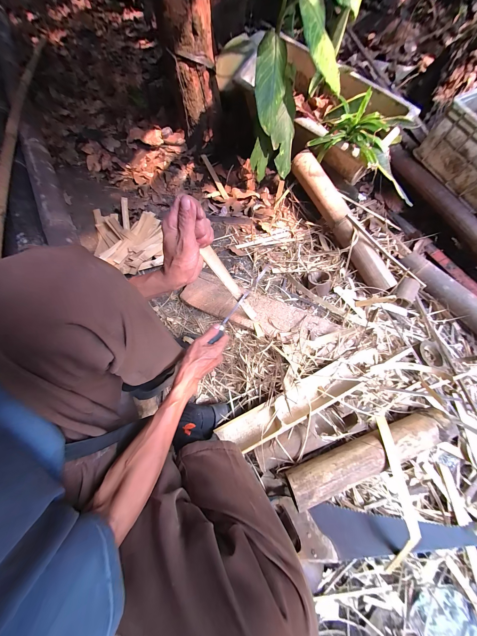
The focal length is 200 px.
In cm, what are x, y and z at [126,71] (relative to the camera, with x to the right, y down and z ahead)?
(-77.5, -170.7, 139.4)

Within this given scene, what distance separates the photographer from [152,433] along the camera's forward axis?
0.340 metres

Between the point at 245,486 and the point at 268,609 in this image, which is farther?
the point at 245,486

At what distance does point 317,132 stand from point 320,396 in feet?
2.917

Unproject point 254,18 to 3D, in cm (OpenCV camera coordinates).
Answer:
(8.5, -160.0, 107.8)

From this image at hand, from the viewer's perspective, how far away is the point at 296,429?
0.513 meters

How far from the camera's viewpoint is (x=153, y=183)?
35.91 inches

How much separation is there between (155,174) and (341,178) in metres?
0.806

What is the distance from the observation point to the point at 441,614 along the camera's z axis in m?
0.448

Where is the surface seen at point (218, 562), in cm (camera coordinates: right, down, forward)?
(-2.3, 28.5, 23.5)

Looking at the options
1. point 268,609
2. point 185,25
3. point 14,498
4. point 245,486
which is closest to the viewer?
point 14,498

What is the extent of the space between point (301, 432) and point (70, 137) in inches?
70.36

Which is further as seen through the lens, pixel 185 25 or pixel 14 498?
pixel 185 25

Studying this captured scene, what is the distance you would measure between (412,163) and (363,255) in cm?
41.5

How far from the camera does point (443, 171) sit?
0.659m

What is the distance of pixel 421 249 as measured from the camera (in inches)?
28.82

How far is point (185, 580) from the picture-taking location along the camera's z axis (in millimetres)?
231

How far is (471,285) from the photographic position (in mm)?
671

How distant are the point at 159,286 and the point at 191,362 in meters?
0.170

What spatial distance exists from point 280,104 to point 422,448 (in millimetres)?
1001

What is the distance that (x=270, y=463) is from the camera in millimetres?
503

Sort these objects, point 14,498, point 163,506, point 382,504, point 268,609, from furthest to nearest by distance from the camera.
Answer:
point 382,504 > point 163,506 > point 268,609 > point 14,498

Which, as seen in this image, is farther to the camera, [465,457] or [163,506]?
[465,457]
